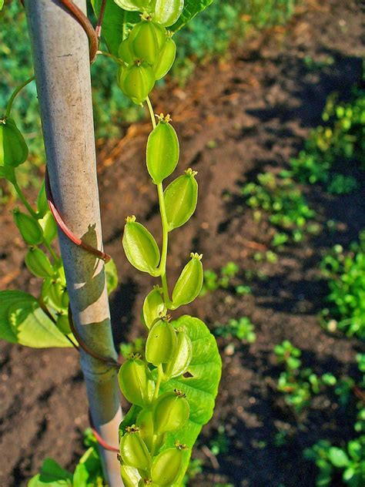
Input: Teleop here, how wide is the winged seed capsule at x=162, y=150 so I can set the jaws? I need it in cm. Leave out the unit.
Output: 1.0
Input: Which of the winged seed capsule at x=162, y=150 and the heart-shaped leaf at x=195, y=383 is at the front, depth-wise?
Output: winged seed capsule
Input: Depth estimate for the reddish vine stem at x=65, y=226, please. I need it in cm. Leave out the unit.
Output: 28.7
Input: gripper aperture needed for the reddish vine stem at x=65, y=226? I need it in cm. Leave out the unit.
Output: 0.2
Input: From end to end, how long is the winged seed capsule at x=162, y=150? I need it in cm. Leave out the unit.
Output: 2.2
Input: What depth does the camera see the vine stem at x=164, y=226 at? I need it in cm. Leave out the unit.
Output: 28.6
